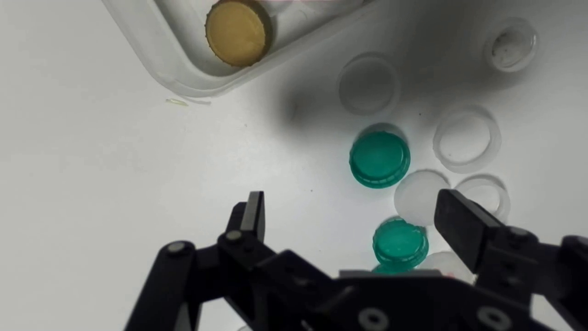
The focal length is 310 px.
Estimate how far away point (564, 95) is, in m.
0.202
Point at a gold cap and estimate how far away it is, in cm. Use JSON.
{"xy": [235, 33], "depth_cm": 18.1}
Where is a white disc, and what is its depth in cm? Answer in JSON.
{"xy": [419, 197], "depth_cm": 22.8}
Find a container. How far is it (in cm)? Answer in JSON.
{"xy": [158, 51], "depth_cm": 17.7}
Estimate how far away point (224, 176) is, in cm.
23.3
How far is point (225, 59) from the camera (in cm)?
19.1
